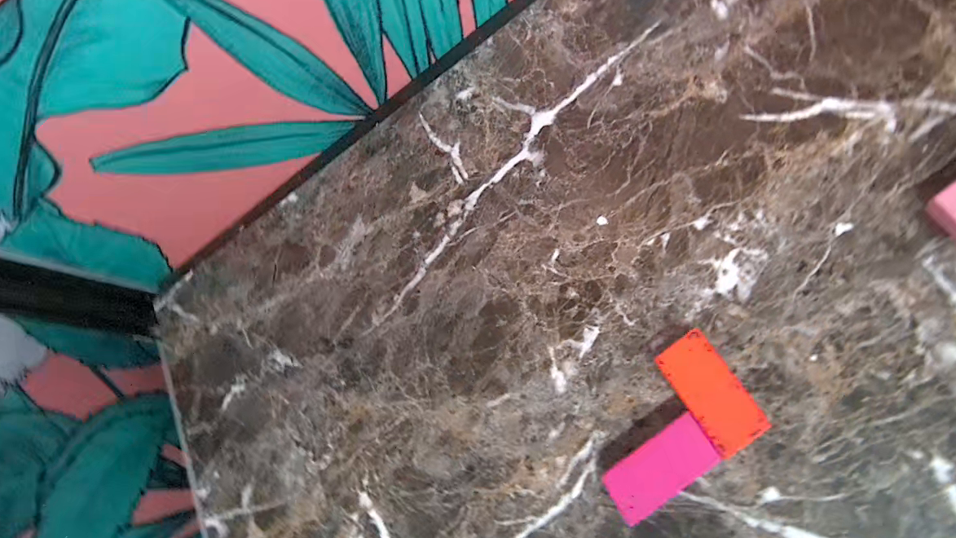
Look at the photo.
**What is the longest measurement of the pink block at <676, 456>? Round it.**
It's about 6 centimetres long.

